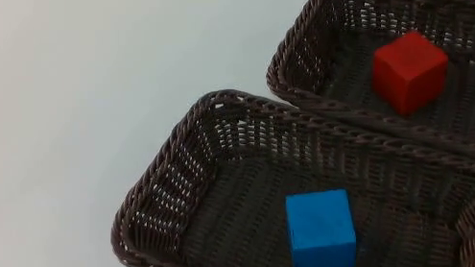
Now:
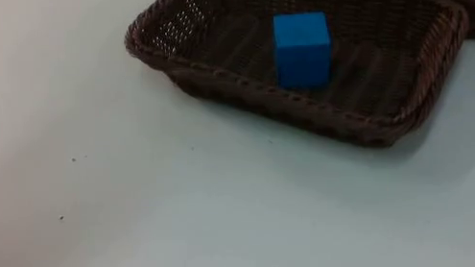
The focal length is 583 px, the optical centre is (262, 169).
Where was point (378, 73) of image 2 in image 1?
[411, 251]
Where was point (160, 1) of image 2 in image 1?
[152, 171]
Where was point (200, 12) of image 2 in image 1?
[198, 166]
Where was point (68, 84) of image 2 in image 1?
[50, 263]
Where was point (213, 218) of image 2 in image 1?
out of view
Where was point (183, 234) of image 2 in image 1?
out of view
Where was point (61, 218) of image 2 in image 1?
out of view
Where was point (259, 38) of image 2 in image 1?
[269, 195]
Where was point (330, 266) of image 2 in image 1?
out of view
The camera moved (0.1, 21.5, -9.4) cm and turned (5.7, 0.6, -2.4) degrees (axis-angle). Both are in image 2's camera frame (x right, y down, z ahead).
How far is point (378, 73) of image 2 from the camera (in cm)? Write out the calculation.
Match in image 1: (411, 251)
Lens distortion: small
With the camera's turn undone = (411, 251) rotated by (-5.7, -0.6, 2.4) degrees = (403, 317)
Shift in y = 317 − 73 = 244 px
Pixels from centre = 317 − 169 = 148 px
Depth = (focal length × move down − pixels from centre × move ahead) ÷ shift = (583 × 21.5 − 148 × (-9.4)) ÷ 244 = (12534.5 − (-1391.2)) ÷ 244 = 13925.7 ÷ 244 = 57.1 cm
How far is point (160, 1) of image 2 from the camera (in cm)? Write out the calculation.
Match in image 1: (152, 171)
Lens distortion: small
With the camera's turn undone = (152, 171) rotated by (-5.7, -0.6, 2.4) degrees = (144, 224)
Shift in y = 224 − 1 = 223 px
Pixels from centre = 224 − 169 = 55 px
Depth = (focal length × move down − pixels from centre × move ahead) ÷ shift = (583 × 21.5 − 55 × (-9.4)) ÷ 223 = (12534.5 − (-517)) ÷ 223 = 13051.5 ÷ 223 = 58.5 cm
